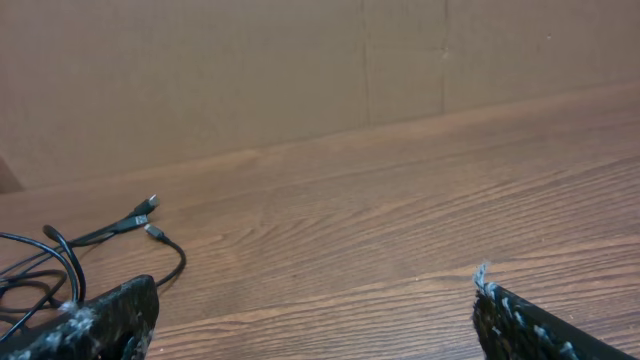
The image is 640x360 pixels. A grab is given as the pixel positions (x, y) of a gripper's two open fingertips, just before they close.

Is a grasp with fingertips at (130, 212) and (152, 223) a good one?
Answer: Yes

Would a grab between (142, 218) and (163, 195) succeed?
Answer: No

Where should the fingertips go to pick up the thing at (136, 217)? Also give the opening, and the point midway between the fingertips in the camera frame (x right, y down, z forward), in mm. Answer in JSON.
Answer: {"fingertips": [[120, 215], [136, 234]], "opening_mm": 72, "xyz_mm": [-266, 60, 444]}

